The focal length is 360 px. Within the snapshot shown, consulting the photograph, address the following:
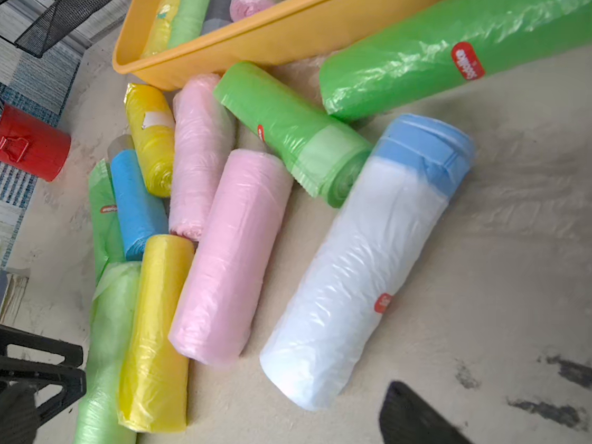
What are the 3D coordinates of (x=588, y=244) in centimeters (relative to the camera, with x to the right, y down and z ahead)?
(12.1, 0.8, 19.1)

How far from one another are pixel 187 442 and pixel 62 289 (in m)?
0.292

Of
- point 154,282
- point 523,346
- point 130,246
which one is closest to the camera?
point 523,346

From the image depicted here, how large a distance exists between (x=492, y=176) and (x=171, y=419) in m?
0.242

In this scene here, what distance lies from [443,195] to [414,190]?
15mm

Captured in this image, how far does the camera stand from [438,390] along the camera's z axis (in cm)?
19.8

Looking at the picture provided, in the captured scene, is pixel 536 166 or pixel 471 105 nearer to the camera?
pixel 536 166

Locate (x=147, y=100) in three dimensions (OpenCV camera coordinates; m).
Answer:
(-0.163, -0.125, 0.360)

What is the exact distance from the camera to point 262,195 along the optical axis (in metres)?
0.241

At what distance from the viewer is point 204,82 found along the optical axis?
30.6 centimetres

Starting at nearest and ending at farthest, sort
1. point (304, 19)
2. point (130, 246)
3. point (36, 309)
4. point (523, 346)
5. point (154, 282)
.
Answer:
point (523, 346), point (304, 19), point (154, 282), point (130, 246), point (36, 309)

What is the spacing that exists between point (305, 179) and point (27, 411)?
0.594 feet

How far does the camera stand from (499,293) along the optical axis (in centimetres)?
20.0

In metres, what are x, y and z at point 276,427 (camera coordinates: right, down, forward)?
(-0.015, 0.117, 0.229)

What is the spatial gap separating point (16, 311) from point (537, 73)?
64.8 centimetres

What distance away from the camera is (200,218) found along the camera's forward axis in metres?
0.271

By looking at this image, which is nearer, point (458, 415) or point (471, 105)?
point (458, 415)

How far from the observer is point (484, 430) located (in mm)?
186

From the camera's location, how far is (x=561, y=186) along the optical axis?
0.202 meters

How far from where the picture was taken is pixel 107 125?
1.623 ft

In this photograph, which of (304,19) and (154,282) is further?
(154,282)

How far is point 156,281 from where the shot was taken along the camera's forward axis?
0.871 feet

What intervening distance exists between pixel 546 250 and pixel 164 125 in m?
0.301
